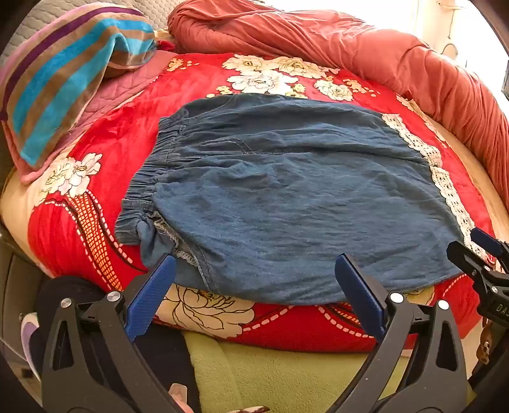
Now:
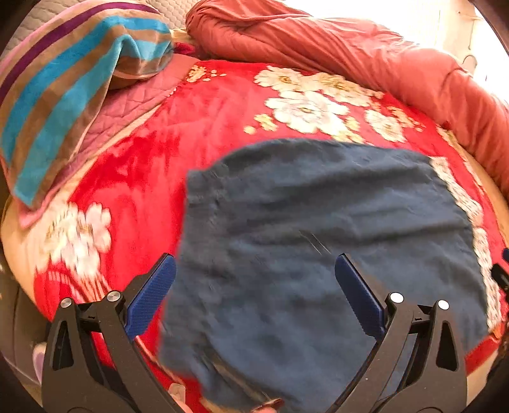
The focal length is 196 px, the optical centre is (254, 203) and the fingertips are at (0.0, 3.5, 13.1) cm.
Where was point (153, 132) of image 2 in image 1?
[138, 103]
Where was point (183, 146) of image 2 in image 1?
[160, 109]
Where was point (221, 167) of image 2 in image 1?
[183, 111]
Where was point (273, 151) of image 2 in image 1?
[221, 101]
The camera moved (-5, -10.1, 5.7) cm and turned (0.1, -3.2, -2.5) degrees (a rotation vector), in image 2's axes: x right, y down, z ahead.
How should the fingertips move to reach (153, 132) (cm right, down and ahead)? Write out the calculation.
In image 1: (138, 103)
Lens distortion: too large to triangulate
Depth by eye ≈ 26.8 cm
Right of the camera ≈ -16.0 cm
Down from the camera ≈ -11.4 cm
From the fingertips = (right, down, depth) − fingertips = (-16.0, -11.4, 26.8) − (0.0, 3.5, 13.1) = (-16.0, -14.9, 13.7) cm
Between the fingers? no
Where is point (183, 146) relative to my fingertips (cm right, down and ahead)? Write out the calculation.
In image 1: (160, 109)
Lens distortion: too large to triangulate
Depth by eye ≈ 25.8 cm
Right of the camera ≈ -10.0 cm
Down from the camera ≈ -8.2 cm
From the fingertips = (right, down, depth) − fingertips = (-10.0, -8.2, 25.8) − (0.0, 3.5, 13.1) = (-10.0, -11.7, 12.7) cm
Between the fingers? no
